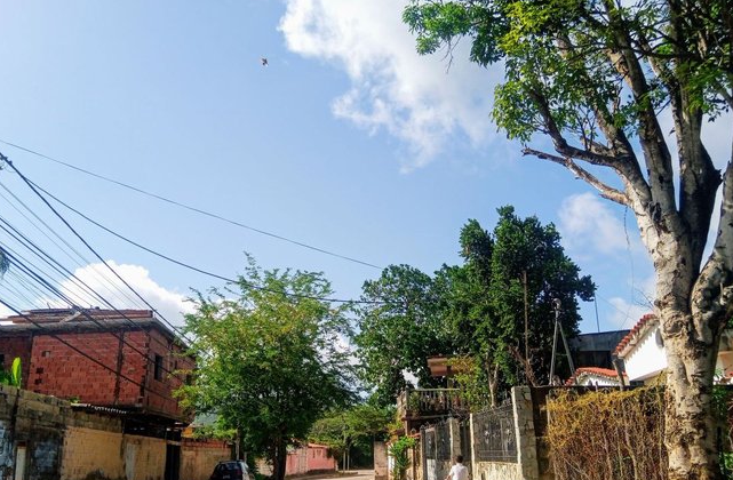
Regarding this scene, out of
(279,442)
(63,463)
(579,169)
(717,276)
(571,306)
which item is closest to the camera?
(717,276)

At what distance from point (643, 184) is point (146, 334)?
25.1 metres

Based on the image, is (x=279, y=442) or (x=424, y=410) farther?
(x=424, y=410)

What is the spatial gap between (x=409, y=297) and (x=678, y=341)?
36.5 meters

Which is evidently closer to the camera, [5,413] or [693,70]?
[693,70]

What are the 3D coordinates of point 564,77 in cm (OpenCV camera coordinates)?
(280, -230, 957)

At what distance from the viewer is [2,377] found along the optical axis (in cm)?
2069

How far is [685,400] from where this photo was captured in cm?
802

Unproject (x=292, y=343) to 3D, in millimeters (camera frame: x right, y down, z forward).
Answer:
(-2661, 3707, 23940)

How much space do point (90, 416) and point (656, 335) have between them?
59.4 feet

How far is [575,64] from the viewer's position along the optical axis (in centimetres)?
962

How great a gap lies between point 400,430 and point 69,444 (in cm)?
2110

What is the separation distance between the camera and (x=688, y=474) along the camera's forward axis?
7.79 metres

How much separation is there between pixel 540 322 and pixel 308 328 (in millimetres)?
10875

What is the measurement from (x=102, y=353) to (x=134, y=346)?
53.1 inches

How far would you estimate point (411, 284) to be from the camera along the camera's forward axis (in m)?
45.1

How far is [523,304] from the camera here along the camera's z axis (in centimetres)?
2934

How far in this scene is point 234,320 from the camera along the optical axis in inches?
954

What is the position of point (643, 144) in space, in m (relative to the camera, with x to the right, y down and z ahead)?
(3.88, -1.34, 9.48)

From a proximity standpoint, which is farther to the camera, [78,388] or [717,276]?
[78,388]

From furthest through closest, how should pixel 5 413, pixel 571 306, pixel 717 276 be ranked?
pixel 571 306
pixel 5 413
pixel 717 276

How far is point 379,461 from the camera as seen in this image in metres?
48.2

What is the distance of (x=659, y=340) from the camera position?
1826 centimetres
